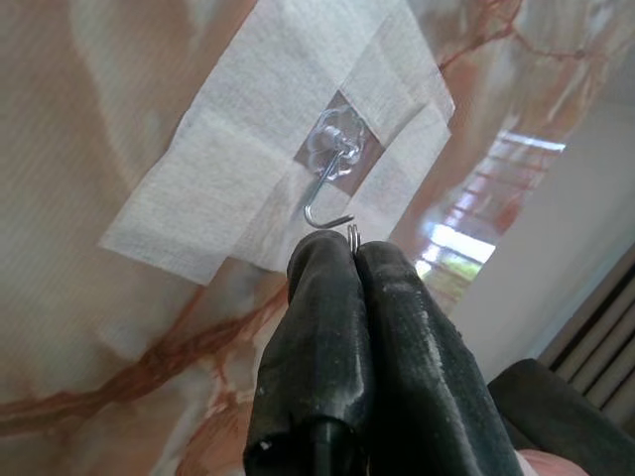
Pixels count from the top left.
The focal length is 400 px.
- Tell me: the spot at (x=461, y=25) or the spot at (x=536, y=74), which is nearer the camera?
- The spot at (x=461, y=25).
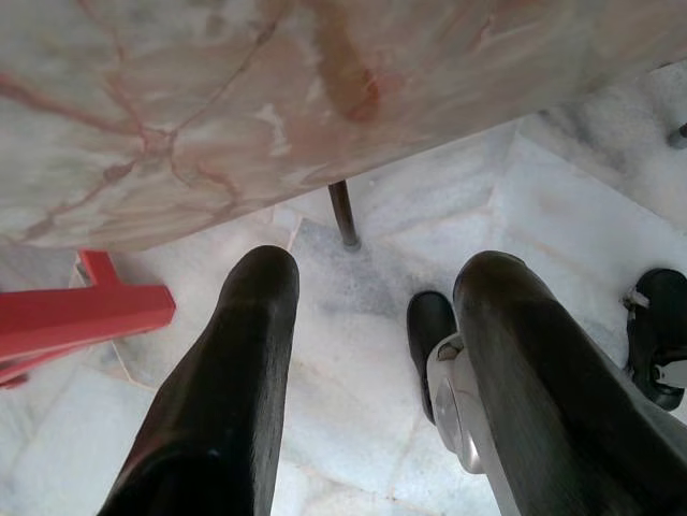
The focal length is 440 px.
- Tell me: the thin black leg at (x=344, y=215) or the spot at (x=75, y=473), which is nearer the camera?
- The thin black leg at (x=344, y=215).
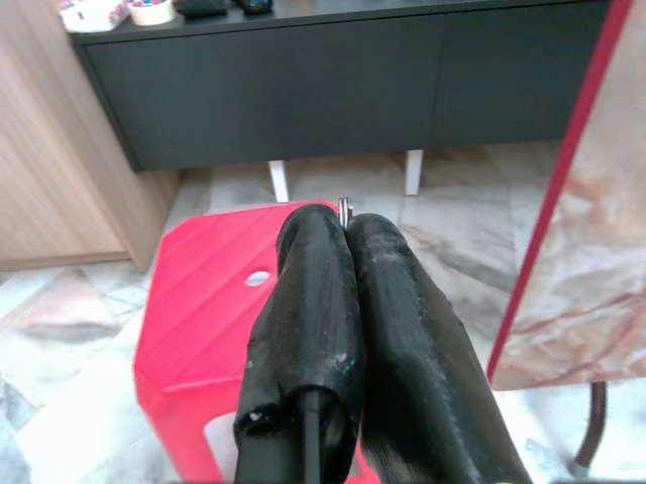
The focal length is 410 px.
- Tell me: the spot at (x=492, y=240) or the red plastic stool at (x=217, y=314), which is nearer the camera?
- The red plastic stool at (x=217, y=314).
